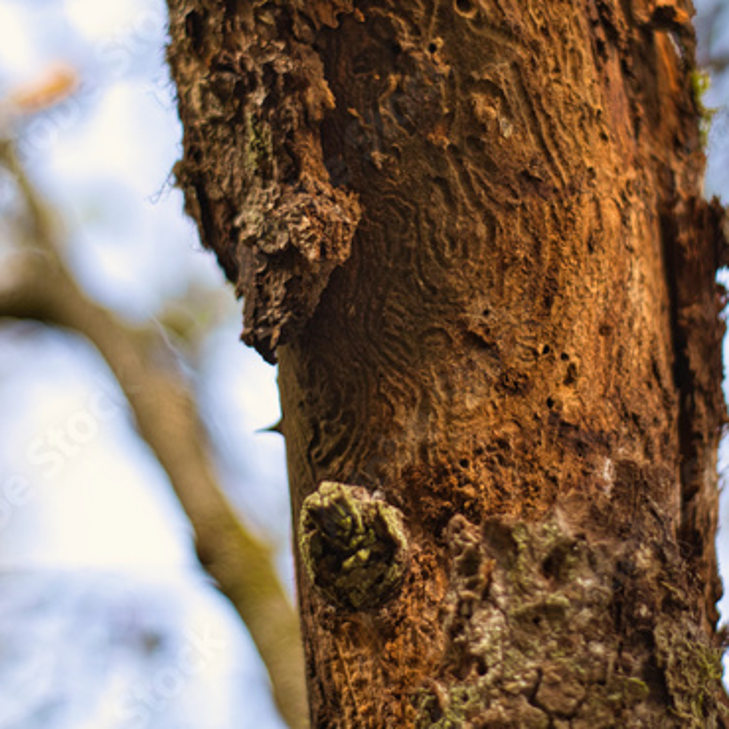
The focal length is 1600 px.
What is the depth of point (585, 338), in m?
0.540
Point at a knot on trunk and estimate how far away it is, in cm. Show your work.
Pixel: (352, 546)
Edges: (328, 481), (376, 609)
Size in the image = √((376 − 328)² + (609 − 481)²) = 137 px
Physical size ≈ 4.3 cm
Depth = focal length × physical size ÷ size in the image = 1600 × 4.3 ÷ 137 = 50.2 cm
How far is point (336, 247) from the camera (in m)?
0.537
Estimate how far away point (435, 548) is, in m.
0.517
